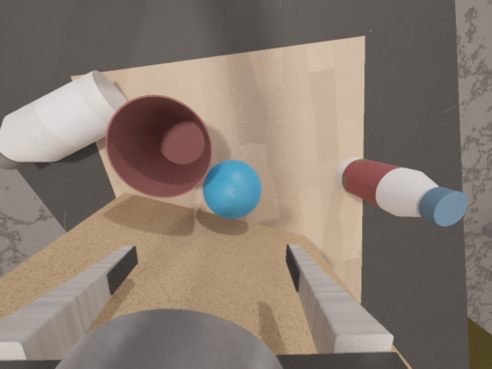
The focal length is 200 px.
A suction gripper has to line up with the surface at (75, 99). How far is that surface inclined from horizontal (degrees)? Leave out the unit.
11
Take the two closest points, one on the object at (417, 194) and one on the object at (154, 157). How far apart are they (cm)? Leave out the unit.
16.8
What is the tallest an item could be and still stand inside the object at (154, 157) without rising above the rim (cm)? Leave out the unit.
8.8
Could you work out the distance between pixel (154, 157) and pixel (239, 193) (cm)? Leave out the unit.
10.2
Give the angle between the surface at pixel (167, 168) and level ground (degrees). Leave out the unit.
81
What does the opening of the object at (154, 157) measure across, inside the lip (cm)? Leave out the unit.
7.4
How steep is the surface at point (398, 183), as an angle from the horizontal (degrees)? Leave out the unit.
67
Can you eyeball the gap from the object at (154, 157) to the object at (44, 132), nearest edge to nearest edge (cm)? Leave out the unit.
1.6
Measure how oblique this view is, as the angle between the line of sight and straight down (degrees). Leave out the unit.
18
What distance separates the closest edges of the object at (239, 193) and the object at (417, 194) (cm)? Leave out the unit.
11.1
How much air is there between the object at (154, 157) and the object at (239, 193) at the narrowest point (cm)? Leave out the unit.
1.0
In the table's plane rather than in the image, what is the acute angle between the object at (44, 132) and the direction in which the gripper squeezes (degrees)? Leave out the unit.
26
